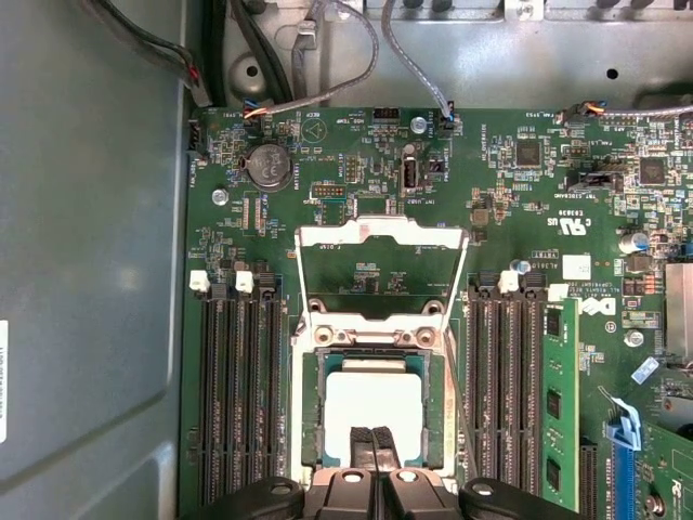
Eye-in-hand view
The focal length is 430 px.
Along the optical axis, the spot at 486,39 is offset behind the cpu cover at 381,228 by 7 cm.
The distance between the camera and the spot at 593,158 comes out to 20 cm.
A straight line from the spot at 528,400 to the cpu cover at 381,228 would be 11 cm long.
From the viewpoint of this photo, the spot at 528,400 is 19 cm away.
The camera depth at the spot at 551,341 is 18 cm.
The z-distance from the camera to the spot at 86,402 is 14 cm.
